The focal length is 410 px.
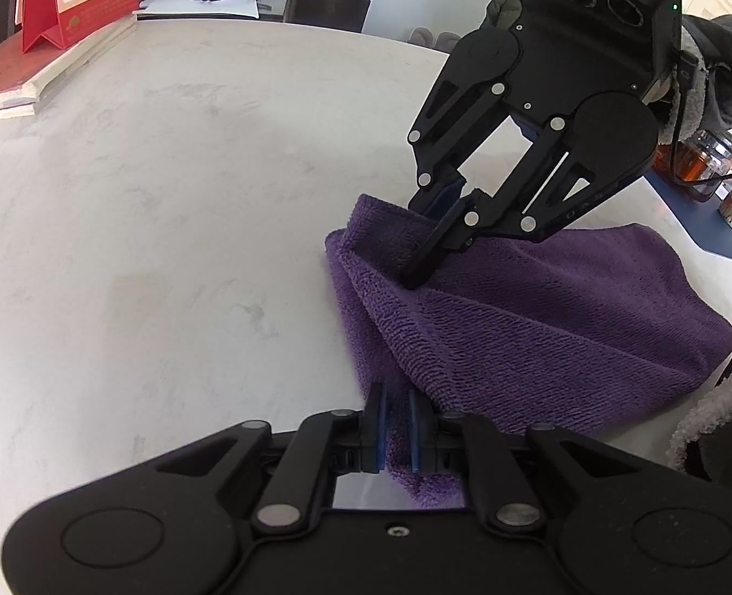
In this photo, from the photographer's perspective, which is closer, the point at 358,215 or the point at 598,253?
the point at 358,215

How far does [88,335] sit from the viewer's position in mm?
156

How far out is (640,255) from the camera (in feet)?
0.96

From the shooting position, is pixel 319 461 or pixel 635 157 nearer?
pixel 319 461

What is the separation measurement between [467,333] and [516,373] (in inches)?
1.22

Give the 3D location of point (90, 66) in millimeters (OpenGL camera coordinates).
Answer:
(-311, 253, -316)

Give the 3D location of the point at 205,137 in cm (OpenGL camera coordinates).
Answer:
(-12.0, 11.7, -26.7)

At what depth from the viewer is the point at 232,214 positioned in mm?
224

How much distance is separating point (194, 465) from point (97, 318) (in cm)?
12.7

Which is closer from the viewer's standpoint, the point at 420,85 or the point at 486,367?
the point at 486,367

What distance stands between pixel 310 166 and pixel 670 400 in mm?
293

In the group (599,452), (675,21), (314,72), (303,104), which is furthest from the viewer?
(314,72)

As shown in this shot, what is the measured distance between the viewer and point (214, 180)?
0.24m

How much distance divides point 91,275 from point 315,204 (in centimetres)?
13.9

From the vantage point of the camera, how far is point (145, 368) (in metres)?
0.16

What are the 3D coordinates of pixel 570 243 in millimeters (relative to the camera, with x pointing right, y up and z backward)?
(148, 40, -269)

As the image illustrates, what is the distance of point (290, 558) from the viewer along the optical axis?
0.161ft

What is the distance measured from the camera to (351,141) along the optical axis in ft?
1.00

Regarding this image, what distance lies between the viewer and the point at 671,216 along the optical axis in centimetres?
41.2

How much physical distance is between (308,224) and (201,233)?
0.206 ft

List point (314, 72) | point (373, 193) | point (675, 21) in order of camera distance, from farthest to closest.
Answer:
point (314, 72)
point (373, 193)
point (675, 21)

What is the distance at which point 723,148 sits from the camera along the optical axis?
40.2cm

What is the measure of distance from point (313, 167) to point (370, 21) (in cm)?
185.9
